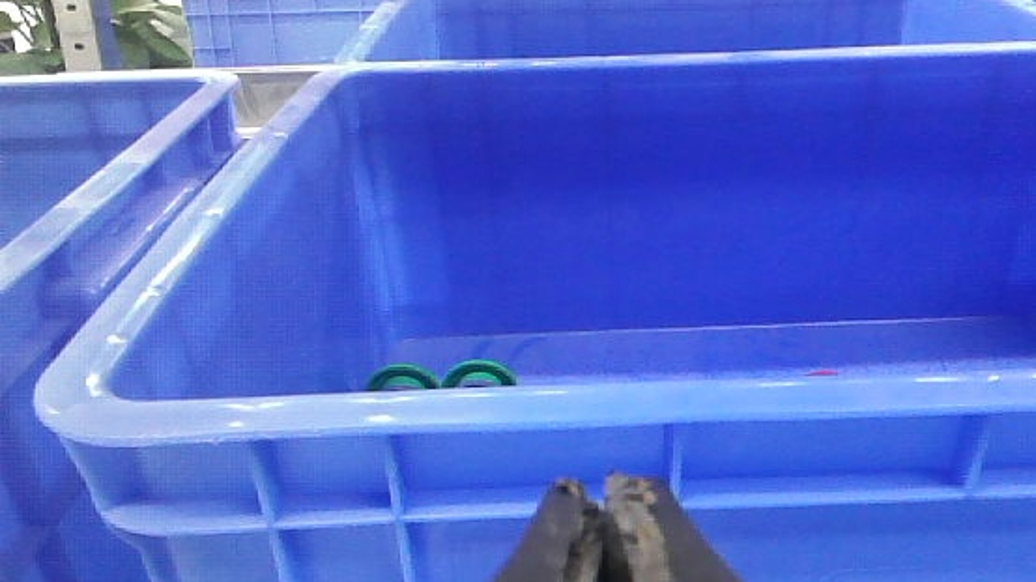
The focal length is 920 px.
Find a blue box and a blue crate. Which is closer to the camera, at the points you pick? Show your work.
Blue box: at (520, 17), depth ≈ 75.9 cm
Blue crate: at (98, 131), depth ≈ 47.1 cm
Comparison: 47.1 < 75.9
Closer: blue crate
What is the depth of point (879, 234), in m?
0.520
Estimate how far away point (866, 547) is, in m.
0.226
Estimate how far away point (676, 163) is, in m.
0.492
